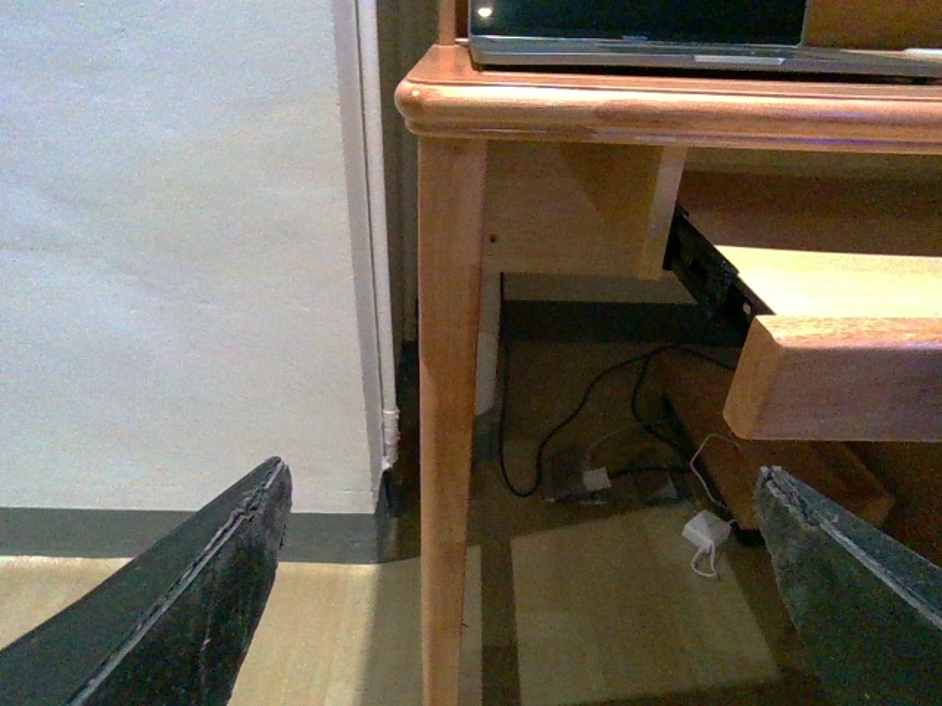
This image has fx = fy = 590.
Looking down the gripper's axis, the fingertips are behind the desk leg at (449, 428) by 27.1 cm.
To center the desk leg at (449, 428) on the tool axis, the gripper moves 2.4 cm left and 18.9 cm down.
